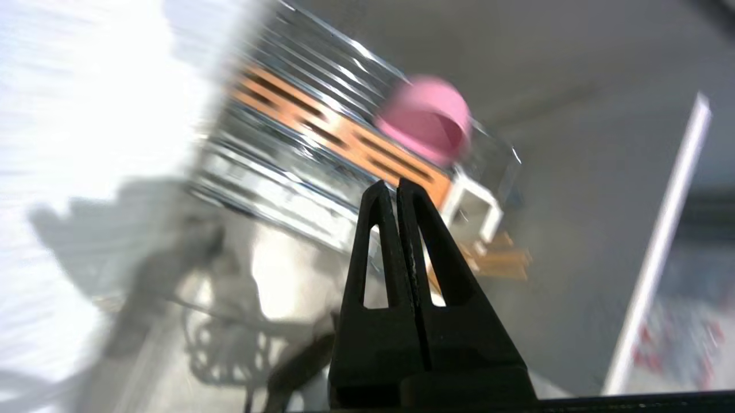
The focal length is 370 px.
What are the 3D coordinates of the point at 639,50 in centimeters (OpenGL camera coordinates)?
(25.3, 14.9, -34.1)

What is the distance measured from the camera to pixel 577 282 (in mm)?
314

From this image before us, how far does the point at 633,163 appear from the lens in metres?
0.309

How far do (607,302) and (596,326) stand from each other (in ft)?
0.066

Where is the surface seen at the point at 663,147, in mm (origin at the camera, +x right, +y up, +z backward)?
(234, 50, -290)

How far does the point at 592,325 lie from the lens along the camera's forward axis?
0.285 meters

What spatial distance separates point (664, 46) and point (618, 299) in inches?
9.19

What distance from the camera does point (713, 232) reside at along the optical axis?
0.618 meters

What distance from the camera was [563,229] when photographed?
35.3cm

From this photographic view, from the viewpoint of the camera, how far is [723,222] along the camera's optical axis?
0.599 meters

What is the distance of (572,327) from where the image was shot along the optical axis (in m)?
0.300

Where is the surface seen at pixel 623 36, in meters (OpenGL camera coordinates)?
(0.236, 0.160, -0.337)

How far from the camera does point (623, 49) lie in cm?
34.9

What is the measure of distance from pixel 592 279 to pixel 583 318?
0.033 m

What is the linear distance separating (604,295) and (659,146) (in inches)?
5.04

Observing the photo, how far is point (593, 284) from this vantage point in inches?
11.79

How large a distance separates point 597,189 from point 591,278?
0.084 meters
